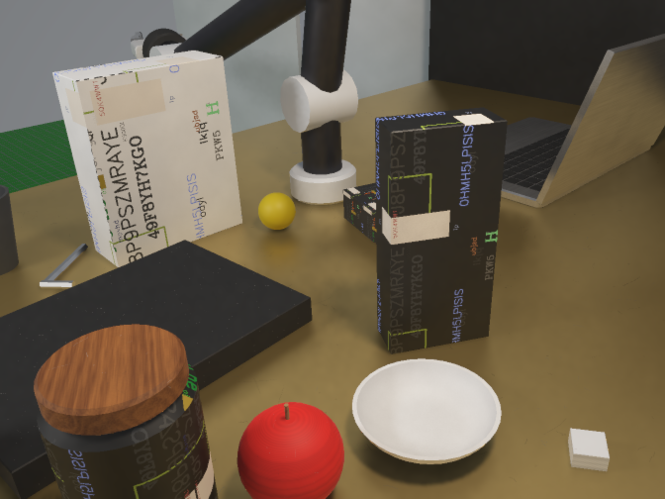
### I'm trying to figure out if the hex key located at (60, 269) or the bowl located at (427, 411) is closer to the camera. Which?
A: the bowl B: the hex key
A

### I'm trying to figure out if the point at (182, 469) or the box located at (151, 150) is closer to the camera. Which?
A: the point at (182, 469) B: the box located at (151, 150)
A

### I'm trying to figure out if the point at (110, 90) or the point at (415, 277) is closer to the camera. Which?
A: the point at (110, 90) B: the point at (415, 277)
B

### I'm trying to figure out if the point at (102, 108) or the point at (591, 7) is closer to the camera. Which?
A: the point at (102, 108) B: the point at (591, 7)
A

### I'm trying to figure out if the point at (137, 122) or the point at (275, 390) is closer to the camera. Which?
A: the point at (275, 390) B: the point at (137, 122)
A

### Between the box located at (151, 150) and the hex key located at (60, 269), what's the distance?
A: 21.8 cm B: 10.8 cm C: 15.3 cm D: 31.1 cm
C

### In three-dimensional space, how far apart are the bowl located at (427, 411) and the point at (137, 122)?
A: 39.6 cm B: 25.9 cm
A

### What distance is there between the point at (110, 90) and the point at (415, 277)?
A: 34.0 cm B: 150.4 cm C: 71.5 cm D: 316.1 cm
A

